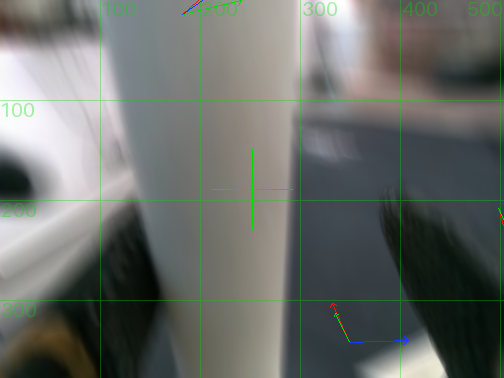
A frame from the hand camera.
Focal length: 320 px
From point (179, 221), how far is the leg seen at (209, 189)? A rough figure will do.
about 9 mm

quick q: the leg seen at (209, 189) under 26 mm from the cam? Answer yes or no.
no

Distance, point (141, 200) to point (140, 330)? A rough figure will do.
about 27 mm

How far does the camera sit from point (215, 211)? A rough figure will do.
about 60 mm

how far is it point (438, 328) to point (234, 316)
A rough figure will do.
about 45 mm

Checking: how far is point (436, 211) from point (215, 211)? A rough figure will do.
about 55 mm

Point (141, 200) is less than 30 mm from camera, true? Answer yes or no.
no

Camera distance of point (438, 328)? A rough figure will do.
about 69 mm

